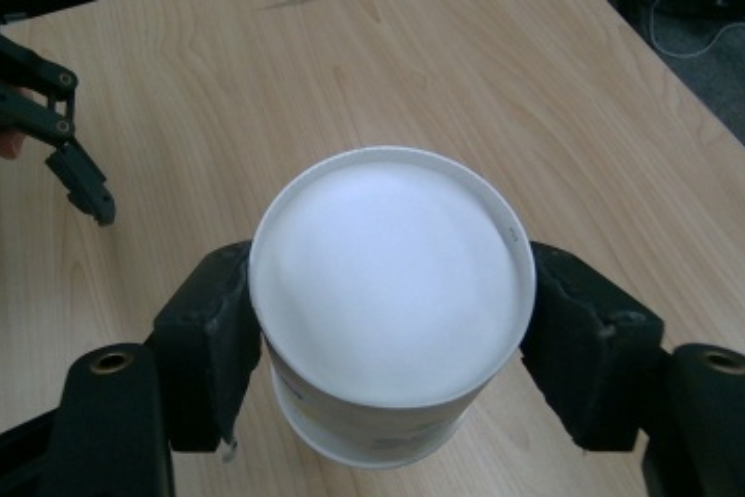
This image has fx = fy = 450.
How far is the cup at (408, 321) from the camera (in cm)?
8.3
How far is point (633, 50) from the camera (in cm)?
36.9
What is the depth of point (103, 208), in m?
0.22
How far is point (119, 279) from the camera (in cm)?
29.6
